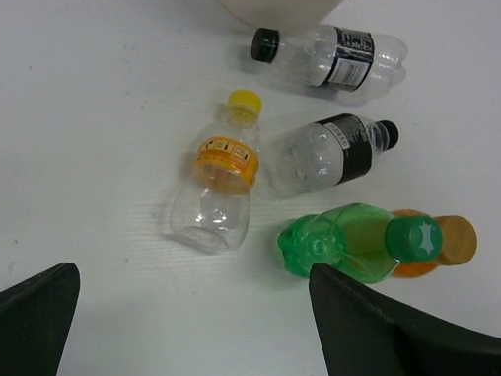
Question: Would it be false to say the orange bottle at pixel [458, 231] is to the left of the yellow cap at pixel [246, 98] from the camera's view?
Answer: Yes

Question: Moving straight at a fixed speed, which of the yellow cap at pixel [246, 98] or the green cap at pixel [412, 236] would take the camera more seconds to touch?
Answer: The yellow cap

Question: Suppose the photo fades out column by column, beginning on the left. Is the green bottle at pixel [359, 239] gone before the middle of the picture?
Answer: No

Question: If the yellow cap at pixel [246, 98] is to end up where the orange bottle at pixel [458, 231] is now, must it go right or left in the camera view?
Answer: Right

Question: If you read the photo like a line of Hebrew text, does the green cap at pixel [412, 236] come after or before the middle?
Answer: Before

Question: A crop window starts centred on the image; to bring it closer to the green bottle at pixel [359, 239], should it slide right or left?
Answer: Right

